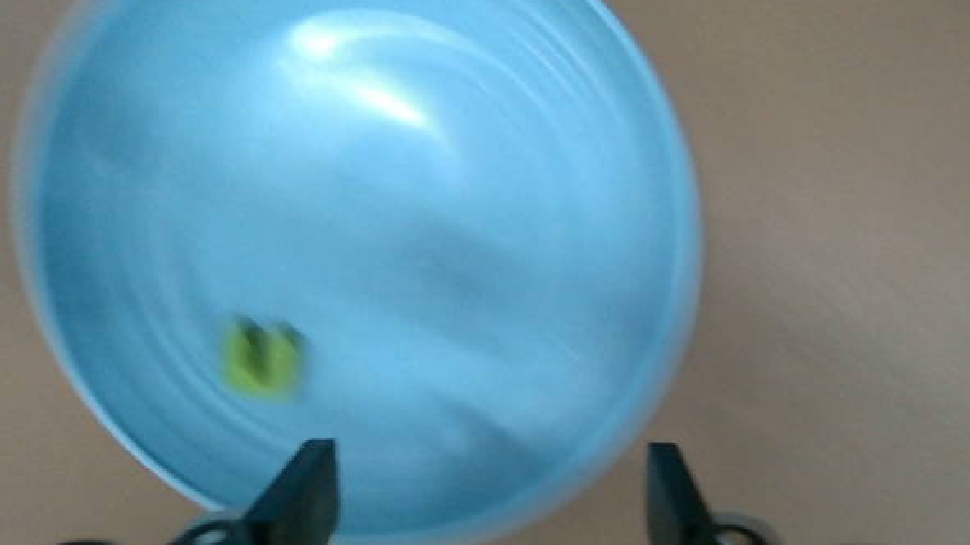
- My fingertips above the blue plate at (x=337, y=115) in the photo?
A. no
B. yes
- A
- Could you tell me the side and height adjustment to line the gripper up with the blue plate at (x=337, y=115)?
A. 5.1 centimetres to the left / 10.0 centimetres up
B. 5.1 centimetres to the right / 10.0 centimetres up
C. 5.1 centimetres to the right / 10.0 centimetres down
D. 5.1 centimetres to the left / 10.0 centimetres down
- A
